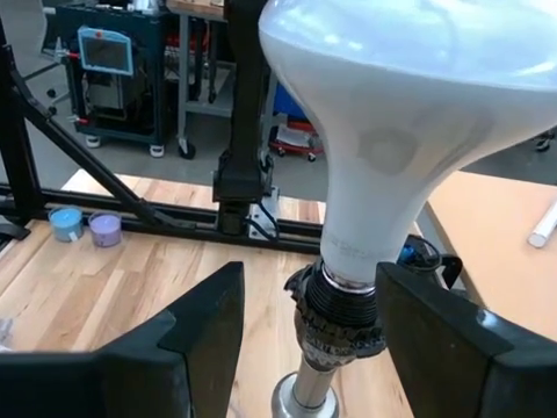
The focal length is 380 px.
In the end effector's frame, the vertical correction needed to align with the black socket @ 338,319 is 0.060 meters down.
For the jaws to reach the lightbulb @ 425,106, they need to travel 0.035 meters to the right, 0.046 meters up and 0.021 meters forward.
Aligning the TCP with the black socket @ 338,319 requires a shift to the right.
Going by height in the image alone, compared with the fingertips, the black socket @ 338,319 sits lower.
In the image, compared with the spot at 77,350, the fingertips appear higher.
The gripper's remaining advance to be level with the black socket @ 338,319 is 0.060 meters.
